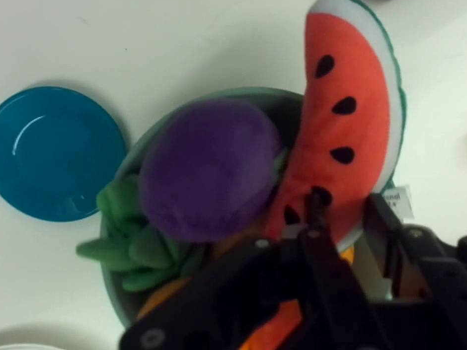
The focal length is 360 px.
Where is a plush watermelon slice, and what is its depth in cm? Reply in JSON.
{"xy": [343, 158], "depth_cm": 15.1}
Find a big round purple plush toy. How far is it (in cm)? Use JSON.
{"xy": [208, 173], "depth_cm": 15.3}
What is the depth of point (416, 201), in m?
0.300
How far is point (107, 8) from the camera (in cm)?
26.4
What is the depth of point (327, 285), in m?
0.093
